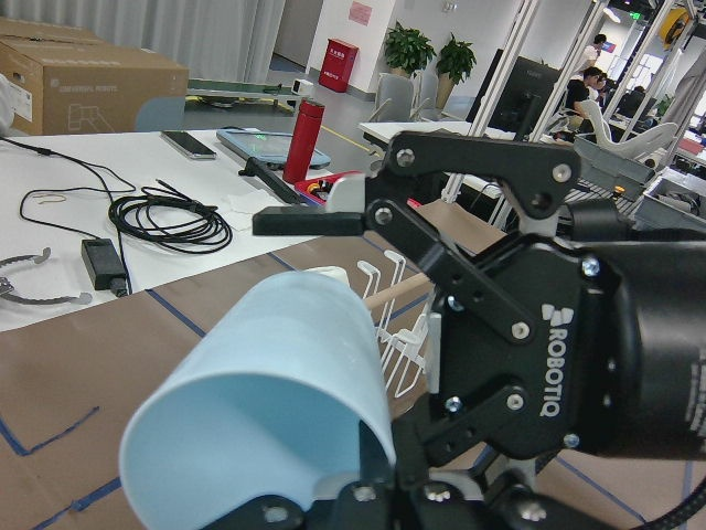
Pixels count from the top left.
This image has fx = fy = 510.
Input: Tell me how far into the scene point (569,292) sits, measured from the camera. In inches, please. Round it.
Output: 6
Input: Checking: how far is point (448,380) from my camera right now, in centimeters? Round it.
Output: 17
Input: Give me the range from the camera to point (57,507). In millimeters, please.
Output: 431
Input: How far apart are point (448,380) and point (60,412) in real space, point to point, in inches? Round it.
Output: 19
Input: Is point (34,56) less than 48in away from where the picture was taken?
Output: No.
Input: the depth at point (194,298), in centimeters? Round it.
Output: 73
